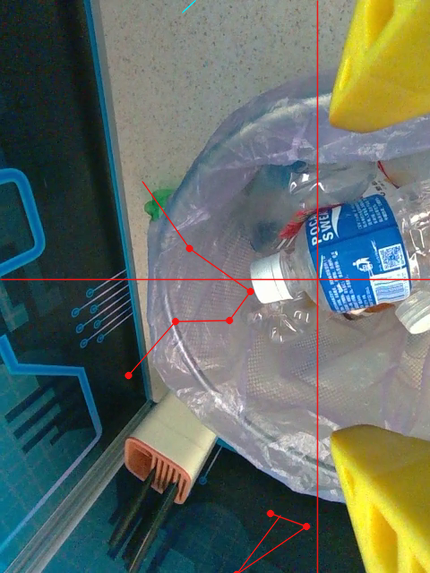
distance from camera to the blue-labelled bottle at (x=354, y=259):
18.4 centimetres.
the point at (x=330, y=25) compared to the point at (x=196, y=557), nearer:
The point at (x=330, y=25).
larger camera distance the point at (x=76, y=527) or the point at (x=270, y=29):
The point at (x=76, y=527).
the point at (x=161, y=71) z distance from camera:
45.8 centimetres.
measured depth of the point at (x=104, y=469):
79.2 centimetres.
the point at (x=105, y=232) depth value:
62.9 centimetres.
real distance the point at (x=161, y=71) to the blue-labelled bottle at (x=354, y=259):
41.0 centimetres.
